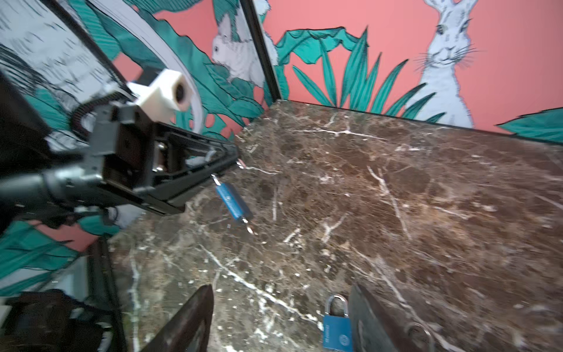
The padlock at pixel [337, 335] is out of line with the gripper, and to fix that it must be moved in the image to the left.
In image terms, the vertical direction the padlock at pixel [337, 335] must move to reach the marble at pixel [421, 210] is up.
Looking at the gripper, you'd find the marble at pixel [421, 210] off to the right in this shot.
